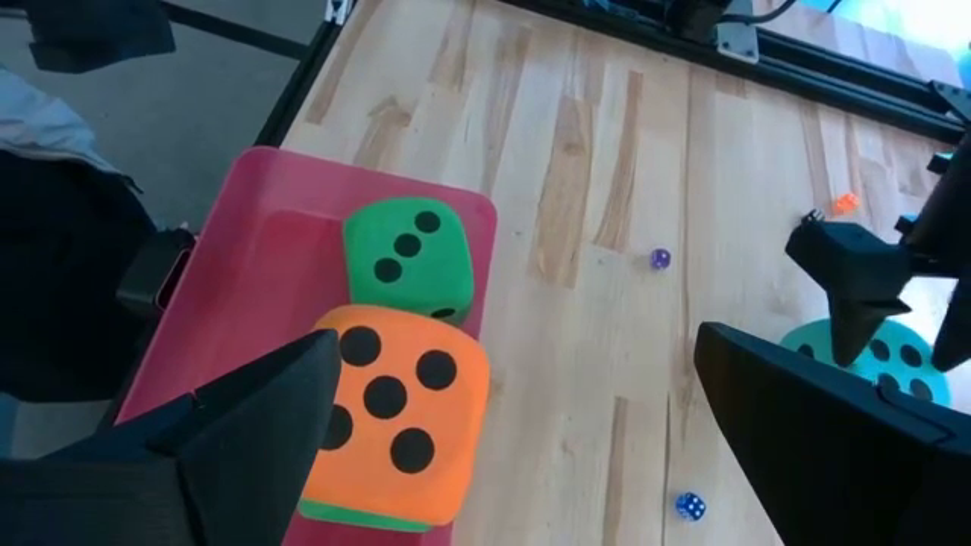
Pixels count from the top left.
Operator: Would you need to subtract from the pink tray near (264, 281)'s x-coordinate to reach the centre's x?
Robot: no
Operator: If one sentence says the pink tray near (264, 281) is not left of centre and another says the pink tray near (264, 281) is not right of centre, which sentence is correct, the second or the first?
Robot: the second
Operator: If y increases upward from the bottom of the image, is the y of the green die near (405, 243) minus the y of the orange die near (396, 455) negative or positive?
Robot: positive
